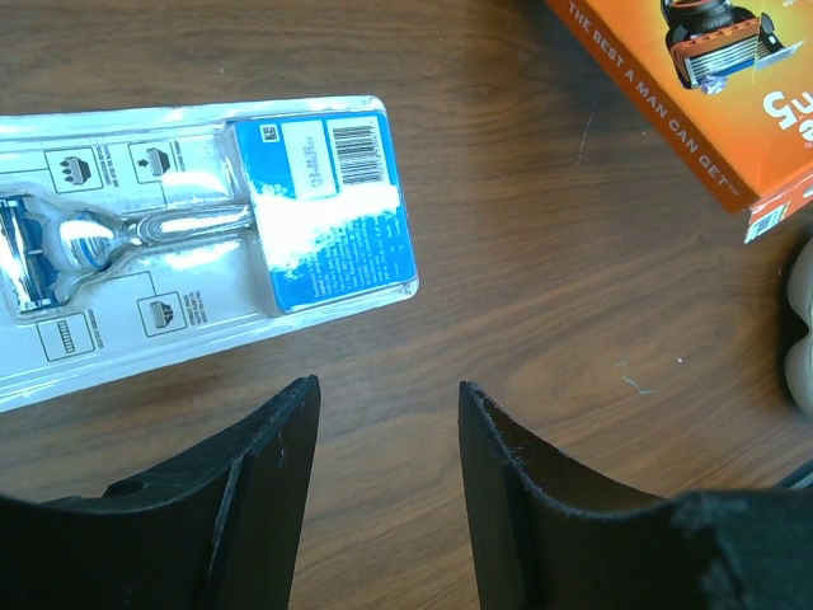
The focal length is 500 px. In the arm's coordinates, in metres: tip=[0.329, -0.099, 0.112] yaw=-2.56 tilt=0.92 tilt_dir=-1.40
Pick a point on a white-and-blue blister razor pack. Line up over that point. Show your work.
White-and-blue blister razor pack: at (170, 235)
Spot straight below the gripper: (297, 354)
Gap right in the image ≈ -0.056 m
Gap up in the image ≈ 0.051 m
Image right, in the arm's axes = (cos(yaw), sin(yaw)) = (cos(-2.56), sin(-2.56)) = (-0.836, -0.549)
Image up, in the arm's axes = (-sin(yaw), cos(yaw)) = (0.549, -0.836)
Move = gap right × image right + gap up × image up = -0.056 × (-0.836, -0.549) + 0.051 × (0.549, -0.836) = (0.075, -0.012) m
Target = tip + move = (0.329, -0.099) + (0.075, -0.012) = (0.404, -0.111) m
Length of the move = √(0.075² + (-0.012)²) = 0.076 m
Lined up already (within 0.02 m)? 0.076 ≥ 0.02, so no
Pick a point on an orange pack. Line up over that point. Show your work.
Orange pack: at (718, 70)
Spot straight below the gripper: (297, 354)
Gap right in the image ≈ 0.166 m
Gap up in the image ≈ 0.132 m
Image right, in the arm's axes = (cos(yaw), sin(yaw)) = (cos(-2.56), sin(-2.56)) = (-0.836, -0.549)
Image up, in the arm's axes = (-sin(yaw), cos(yaw)) = (0.549, -0.836)
Move = gap right × image right + gap up × image up = 0.166 × (-0.836, -0.549) + 0.132 × (0.549, -0.836) = (-0.066, -0.201) m
Target = tip + move = (0.329, -0.099) + (-0.066, -0.201) = (0.263, -0.300) m
Length of the move = √((-0.066)² + (-0.201)²) = 0.212 m
Lined up already (within 0.02 m)? 0.212 ≥ 0.02, so no
